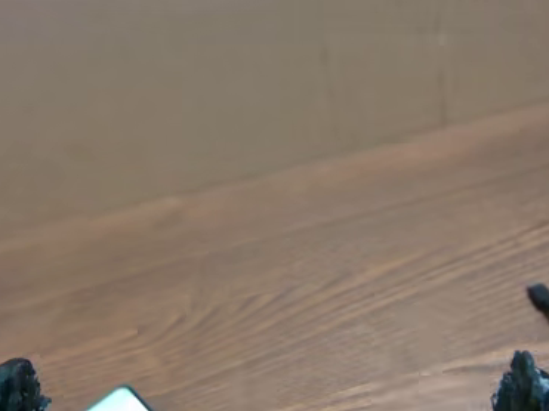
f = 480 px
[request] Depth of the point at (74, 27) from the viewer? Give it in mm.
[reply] 539 mm
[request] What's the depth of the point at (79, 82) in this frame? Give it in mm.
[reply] 563 mm
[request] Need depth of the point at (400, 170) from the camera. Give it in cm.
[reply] 56.1 cm
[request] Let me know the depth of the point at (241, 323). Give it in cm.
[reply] 38.4 cm
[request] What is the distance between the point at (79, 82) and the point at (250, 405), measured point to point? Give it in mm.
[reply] 430 mm
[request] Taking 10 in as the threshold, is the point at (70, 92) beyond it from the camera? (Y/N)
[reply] Y
